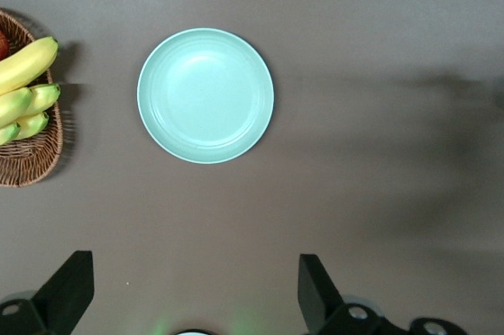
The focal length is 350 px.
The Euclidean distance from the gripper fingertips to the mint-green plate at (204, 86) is 15 inches.
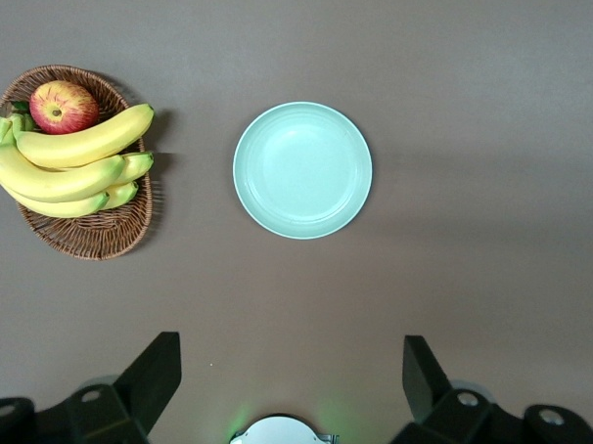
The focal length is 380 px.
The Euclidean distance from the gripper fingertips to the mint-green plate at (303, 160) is 17 inches.
